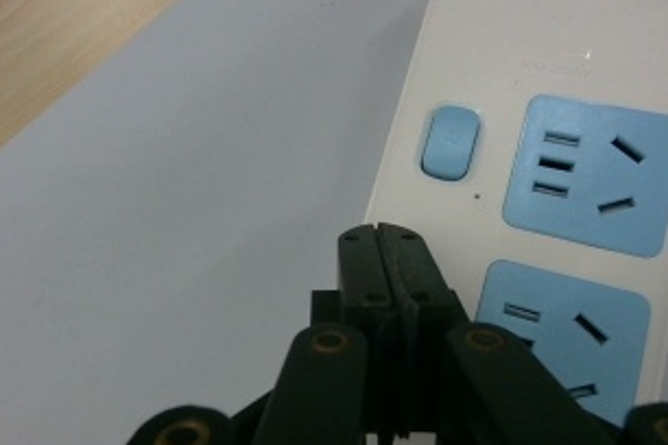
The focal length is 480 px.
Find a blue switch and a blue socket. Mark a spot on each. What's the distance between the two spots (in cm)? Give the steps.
Blue switch: pixel (450, 142), depth ≈ 11.7 cm
Blue socket: pixel (594, 175), depth ≈ 10.9 cm
Difference across the image ≈ 3.3 cm
Depth difference = 11.7 - 10.9 = 0.8 cm
Total distance = sqrt(difference across the image^2 + depth difference^2) = sqrt(3.3^2 + 0.8^2) = 3.4 cm
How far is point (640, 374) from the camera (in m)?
0.098
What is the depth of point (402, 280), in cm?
8.1
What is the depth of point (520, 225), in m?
0.110
